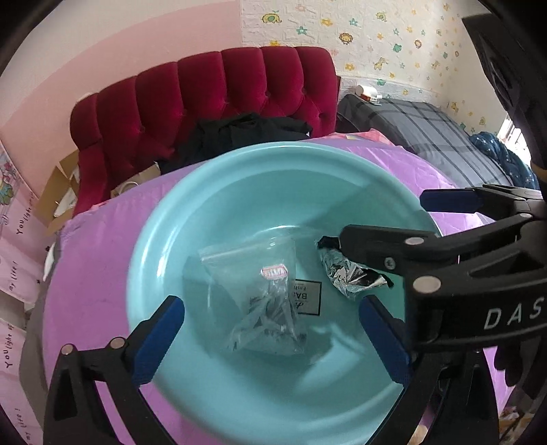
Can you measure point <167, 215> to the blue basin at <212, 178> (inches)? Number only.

2.3

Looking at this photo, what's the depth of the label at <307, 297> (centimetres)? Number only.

21.6

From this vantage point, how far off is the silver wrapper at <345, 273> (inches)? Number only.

8.2

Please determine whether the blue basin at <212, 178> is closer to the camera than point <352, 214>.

Yes

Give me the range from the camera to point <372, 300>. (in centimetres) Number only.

9.7

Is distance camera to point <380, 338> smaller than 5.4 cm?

No

